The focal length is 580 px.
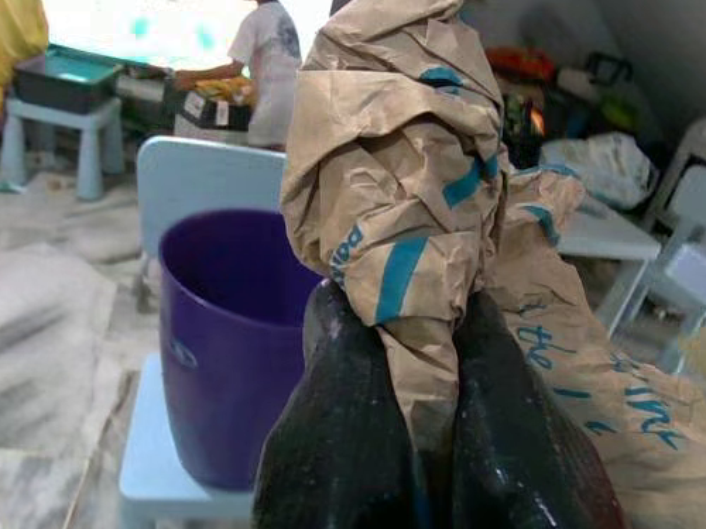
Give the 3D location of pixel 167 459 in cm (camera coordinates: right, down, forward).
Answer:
(-24.1, 25.3, 75.1)

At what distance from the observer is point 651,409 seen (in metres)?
0.10

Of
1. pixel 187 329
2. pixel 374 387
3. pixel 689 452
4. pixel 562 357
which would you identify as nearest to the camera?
pixel 374 387

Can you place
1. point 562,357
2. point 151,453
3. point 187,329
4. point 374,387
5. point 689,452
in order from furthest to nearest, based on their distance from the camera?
point 151,453, point 187,329, point 562,357, point 689,452, point 374,387

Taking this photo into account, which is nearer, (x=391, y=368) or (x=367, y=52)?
(x=391, y=368)

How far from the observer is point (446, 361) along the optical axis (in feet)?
0.22

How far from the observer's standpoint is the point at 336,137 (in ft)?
0.29

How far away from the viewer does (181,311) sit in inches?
23.12

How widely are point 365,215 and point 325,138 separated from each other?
1.7 centimetres

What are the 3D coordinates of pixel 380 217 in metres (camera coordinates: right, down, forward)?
(0.004, -0.007, 0.079)

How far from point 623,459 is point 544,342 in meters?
0.03

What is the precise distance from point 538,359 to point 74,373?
1297 mm

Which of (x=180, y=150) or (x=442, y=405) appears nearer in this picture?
(x=442, y=405)

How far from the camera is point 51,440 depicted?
1.07 meters

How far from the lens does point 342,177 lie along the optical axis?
0.289 ft

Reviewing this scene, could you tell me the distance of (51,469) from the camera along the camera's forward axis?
102.2cm

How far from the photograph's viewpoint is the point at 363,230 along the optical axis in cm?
7.9

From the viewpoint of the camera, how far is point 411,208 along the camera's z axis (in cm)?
7.9

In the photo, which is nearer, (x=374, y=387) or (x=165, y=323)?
(x=374, y=387)

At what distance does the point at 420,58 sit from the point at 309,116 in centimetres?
2.5

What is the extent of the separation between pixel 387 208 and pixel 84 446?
1.17m

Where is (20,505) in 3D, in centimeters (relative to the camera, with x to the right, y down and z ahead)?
(-54.5, 39.6, 95.3)

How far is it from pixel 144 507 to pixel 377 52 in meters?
0.74
